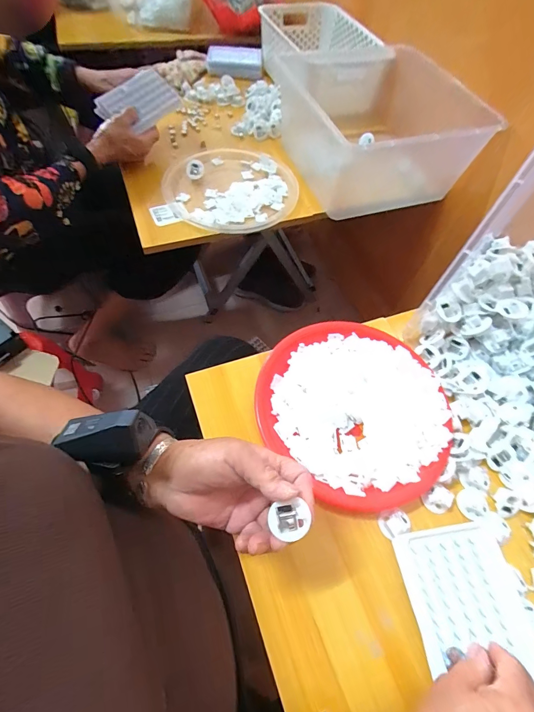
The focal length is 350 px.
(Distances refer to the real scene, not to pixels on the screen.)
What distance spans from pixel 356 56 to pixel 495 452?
83.1 centimetres

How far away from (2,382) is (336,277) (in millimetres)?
1061

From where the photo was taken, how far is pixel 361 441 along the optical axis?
40.8 cm

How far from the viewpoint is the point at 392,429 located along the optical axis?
414 mm

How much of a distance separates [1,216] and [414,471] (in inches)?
23.57

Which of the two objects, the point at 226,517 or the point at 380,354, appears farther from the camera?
the point at 380,354

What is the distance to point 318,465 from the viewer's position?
38.5cm

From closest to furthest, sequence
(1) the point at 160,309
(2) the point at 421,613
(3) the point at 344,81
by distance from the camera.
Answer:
(2) the point at 421,613
(3) the point at 344,81
(1) the point at 160,309

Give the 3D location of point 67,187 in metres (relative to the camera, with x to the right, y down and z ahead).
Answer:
(-0.303, -0.256, 0.526)

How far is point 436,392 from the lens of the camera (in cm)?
42.3

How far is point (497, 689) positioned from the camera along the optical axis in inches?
9.58

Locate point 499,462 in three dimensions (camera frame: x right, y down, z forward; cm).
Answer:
(27.2, 12.5, 40.6)

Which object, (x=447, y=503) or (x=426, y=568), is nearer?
(x=426, y=568)

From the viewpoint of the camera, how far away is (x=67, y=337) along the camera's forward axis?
2.945ft

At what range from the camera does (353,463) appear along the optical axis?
39.2cm

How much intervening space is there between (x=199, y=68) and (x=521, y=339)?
0.95 meters

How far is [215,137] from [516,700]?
921 mm

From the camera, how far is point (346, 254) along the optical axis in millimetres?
1141

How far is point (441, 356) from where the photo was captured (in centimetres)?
46.4

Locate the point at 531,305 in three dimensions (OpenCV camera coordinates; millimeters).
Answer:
(325, -62, 426)

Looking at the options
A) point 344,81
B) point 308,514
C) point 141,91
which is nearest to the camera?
point 308,514

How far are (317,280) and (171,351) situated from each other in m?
0.57

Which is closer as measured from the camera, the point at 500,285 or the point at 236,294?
the point at 500,285
